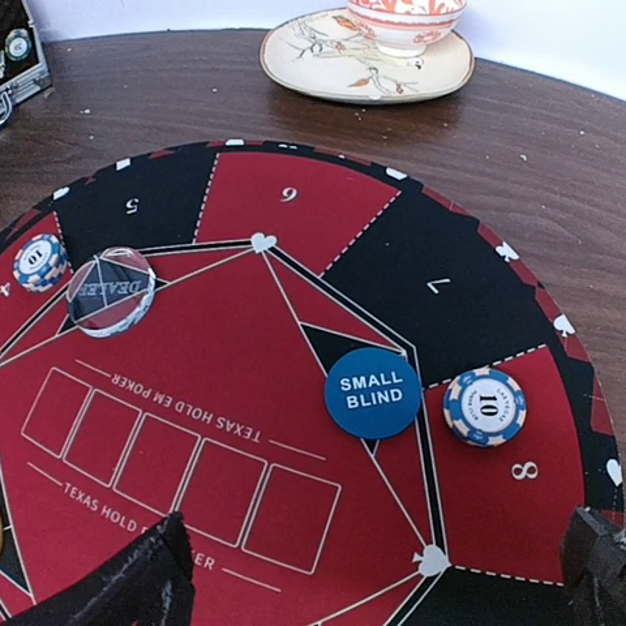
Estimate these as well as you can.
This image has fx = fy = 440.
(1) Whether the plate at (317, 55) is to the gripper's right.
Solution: no
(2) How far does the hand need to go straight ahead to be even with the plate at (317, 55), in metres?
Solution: I'd say 0.38 metres.
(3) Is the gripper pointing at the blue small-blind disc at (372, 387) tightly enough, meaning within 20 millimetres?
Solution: no
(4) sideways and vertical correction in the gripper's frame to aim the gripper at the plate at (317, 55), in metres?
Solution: Move the gripper 0.06 metres left and 0.16 metres up.
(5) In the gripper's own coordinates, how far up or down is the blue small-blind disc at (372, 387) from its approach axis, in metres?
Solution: The gripper should go 0.04 metres down.
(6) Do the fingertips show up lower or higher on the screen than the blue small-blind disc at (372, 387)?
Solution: In the image, the fingertips appear lower than the blue small-blind disc at (372, 387).
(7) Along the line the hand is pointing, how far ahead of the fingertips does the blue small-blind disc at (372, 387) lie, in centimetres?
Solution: Estimated 12 centimetres.
